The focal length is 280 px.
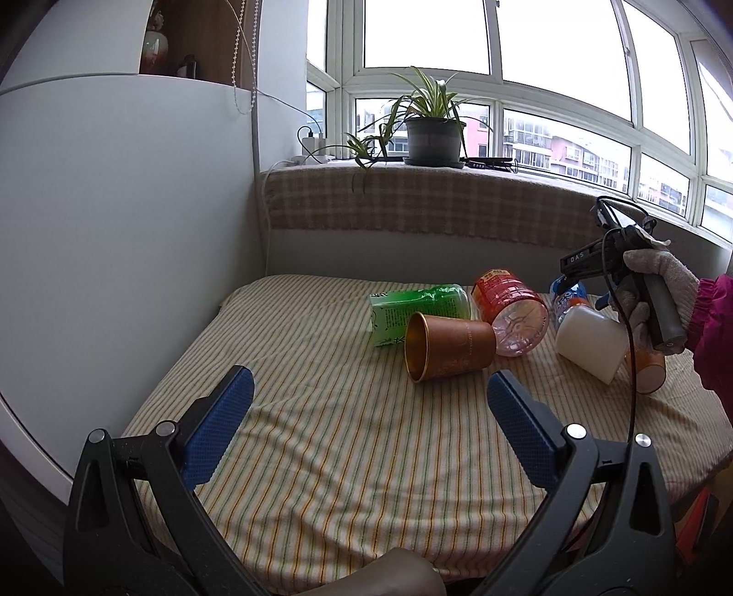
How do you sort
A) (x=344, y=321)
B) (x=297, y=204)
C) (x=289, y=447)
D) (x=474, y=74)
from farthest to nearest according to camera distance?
(x=474, y=74) > (x=297, y=204) > (x=344, y=321) > (x=289, y=447)

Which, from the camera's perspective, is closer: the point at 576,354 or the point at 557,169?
the point at 576,354

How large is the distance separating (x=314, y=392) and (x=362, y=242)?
0.371m

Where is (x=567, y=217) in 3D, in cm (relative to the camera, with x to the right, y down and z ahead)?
(41.8, -15.4, 47.1)

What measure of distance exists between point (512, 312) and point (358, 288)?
0.853 feet

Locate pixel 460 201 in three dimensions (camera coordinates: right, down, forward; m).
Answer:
(0.178, -0.173, 0.506)

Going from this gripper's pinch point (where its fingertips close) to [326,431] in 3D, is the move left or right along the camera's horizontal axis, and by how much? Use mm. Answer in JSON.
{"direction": "left", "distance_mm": 37}

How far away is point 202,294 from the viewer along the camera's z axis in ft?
1.413

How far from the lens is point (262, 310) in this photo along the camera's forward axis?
0.405 metres

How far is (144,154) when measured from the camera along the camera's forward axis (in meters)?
0.256

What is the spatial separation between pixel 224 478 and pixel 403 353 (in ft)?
0.765

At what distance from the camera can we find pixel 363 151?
0.475 metres

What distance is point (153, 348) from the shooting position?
0.318m

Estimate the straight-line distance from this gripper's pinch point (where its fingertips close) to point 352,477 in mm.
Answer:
124

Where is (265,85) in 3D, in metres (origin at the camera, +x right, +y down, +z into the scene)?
(-0.232, -0.461, 0.482)

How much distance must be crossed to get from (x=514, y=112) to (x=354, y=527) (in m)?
1.456

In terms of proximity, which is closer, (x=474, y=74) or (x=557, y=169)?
(x=474, y=74)

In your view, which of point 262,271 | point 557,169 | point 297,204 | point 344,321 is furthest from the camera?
point 557,169

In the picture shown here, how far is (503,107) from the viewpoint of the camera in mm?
967

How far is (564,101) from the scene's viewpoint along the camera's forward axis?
0.859 m

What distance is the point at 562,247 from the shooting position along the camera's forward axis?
0.500m

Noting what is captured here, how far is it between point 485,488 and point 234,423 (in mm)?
192

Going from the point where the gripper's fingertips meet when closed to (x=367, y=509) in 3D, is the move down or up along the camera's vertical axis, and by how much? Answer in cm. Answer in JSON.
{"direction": "down", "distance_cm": 12.4}

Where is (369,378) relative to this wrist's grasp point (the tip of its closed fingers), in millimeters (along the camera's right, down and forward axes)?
(1, 56, 154)

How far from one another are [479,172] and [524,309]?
1.182ft

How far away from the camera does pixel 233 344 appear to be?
0.331 m

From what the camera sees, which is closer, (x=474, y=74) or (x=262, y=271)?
(x=262, y=271)
